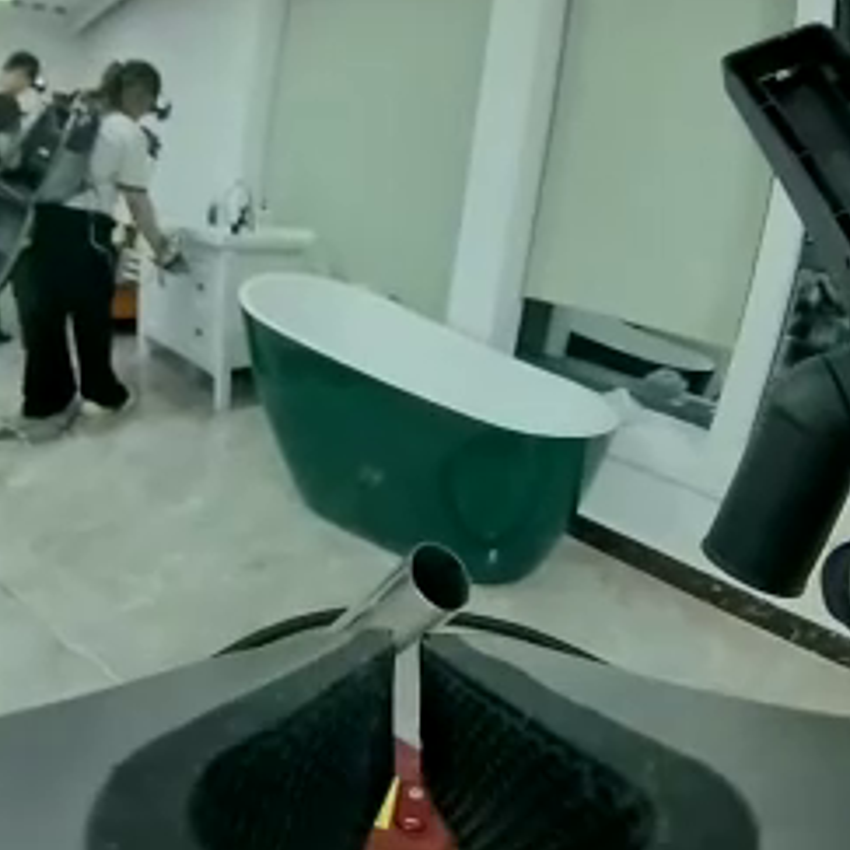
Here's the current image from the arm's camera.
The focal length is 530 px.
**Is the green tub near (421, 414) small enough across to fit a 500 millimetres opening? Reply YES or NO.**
NO.

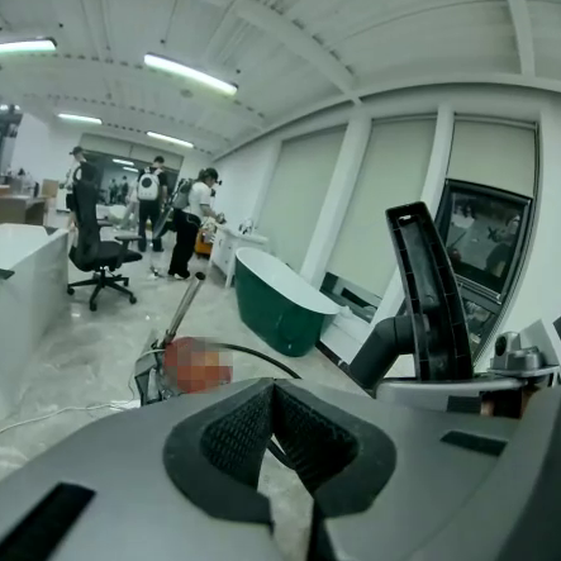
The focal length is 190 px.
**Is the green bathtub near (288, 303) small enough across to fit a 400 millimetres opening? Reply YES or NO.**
NO.

